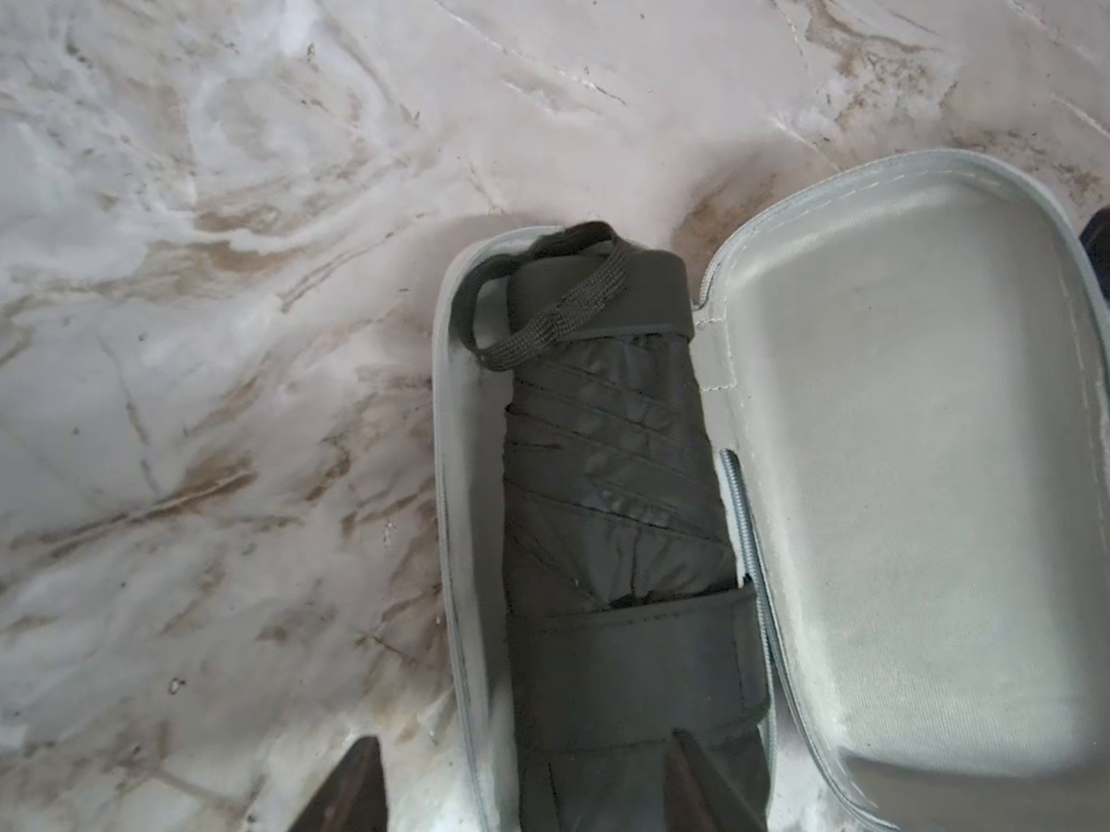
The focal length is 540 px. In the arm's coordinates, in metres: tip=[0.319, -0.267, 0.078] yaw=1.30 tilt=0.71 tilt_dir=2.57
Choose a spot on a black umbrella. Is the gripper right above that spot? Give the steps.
Black umbrella: pixel (611, 468)
Going straight down, the gripper lands at: (474, 686)
Offset right in the image ≈ 0.030 m
Offset up in the image ≈ 0.054 m
Image right, in the arm's axes = (cos(yaw), sin(yaw)) = (cos(1.30), sin(1.30)) = (0.267, 0.964)
Image up, in the arm's axes = (-sin(yaw), cos(yaw)) = (-0.964, 0.267)
Move = offset right × image right + offset up × image up = 0.030 × (0.267, 0.964) + 0.054 × (-0.964, 0.267) = (-0.044, 0.043) m
Target = tip + move = (0.319, -0.267) + (-0.044, 0.043) = (0.275, -0.224) m
Length of the move = √((-0.044)² + 0.043²) = 0.062 m
Lined up (within 0.02 m)? 0.062 ≥ 0.02, so no
